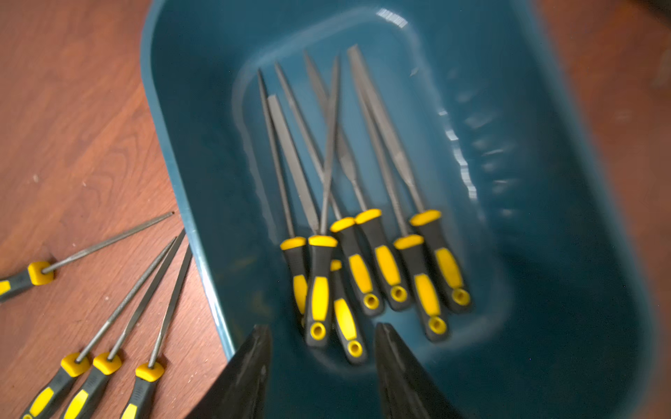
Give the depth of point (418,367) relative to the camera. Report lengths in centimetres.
Roughly 7.1 centimetres
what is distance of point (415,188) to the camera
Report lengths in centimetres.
Roughly 15.2 centimetres
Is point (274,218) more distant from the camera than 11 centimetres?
Yes
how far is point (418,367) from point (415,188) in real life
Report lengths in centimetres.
Roughly 10.3 centimetres
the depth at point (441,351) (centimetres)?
Roughly 14.9 centimetres
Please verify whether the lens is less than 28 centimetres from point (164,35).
Yes
